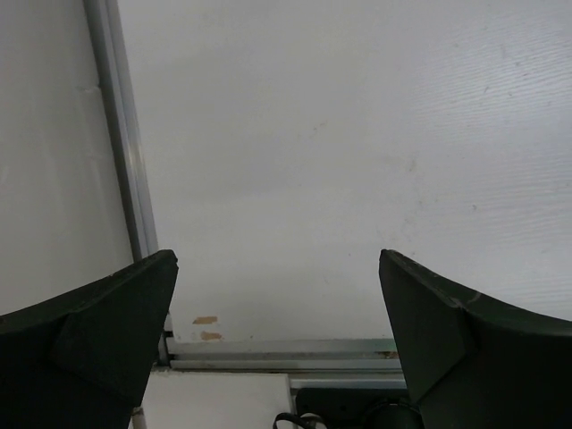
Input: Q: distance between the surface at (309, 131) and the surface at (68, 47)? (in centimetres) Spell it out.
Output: Thirty-two centimetres.
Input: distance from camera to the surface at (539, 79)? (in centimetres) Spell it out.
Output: Twenty-seven centimetres.
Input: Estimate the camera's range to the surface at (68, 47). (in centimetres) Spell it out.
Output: Forty-two centimetres.
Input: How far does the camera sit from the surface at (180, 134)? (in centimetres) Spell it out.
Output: Thirty-seven centimetres.
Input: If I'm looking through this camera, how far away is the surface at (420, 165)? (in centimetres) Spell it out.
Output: Thirty-one centimetres.
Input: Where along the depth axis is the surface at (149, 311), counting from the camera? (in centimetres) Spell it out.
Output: Twelve centimetres.
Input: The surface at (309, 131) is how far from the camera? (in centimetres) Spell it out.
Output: Thirty-three centimetres.
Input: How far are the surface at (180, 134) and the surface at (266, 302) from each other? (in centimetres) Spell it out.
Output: Twenty centimetres.
